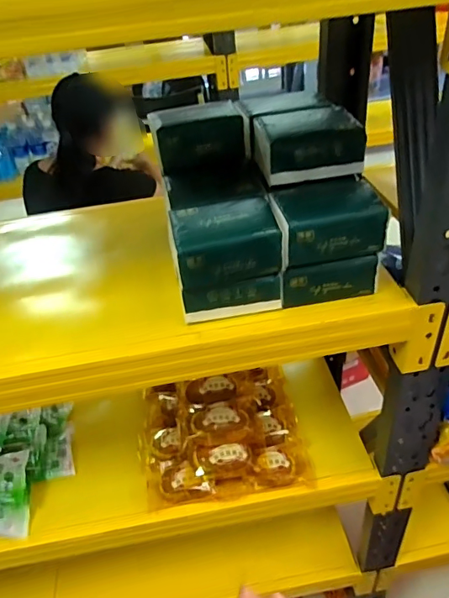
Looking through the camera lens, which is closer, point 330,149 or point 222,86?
point 330,149

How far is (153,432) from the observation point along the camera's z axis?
882 millimetres

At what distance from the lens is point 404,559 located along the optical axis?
1.037 meters

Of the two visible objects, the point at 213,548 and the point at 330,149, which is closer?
the point at 330,149

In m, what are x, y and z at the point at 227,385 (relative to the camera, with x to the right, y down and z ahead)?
(0.005, 0.150, 0.835)

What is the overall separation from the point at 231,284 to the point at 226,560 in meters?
0.935

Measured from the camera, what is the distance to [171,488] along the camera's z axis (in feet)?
2.566

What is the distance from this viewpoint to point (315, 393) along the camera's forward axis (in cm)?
95.7

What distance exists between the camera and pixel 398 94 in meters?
0.574

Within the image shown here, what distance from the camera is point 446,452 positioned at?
0.772m

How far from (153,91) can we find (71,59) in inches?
34.61

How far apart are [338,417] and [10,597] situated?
789 mm

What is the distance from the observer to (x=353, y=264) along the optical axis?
22.31 inches

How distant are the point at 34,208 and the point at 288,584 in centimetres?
123.4

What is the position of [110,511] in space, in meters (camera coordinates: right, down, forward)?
(-0.199, 0.372, 0.834)

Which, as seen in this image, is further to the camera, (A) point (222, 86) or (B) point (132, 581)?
(A) point (222, 86)

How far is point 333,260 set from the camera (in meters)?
0.555

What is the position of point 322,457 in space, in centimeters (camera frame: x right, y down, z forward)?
(17.4, 28.2, 85.0)

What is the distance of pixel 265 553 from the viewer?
1205 mm

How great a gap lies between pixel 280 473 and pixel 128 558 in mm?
587

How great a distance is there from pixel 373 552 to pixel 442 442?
1.144ft

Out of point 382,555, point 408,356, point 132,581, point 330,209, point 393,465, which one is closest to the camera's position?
point 330,209

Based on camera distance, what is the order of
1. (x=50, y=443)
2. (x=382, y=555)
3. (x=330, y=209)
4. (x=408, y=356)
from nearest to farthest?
(x=330, y=209)
(x=408, y=356)
(x=50, y=443)
(x=382, y=555)
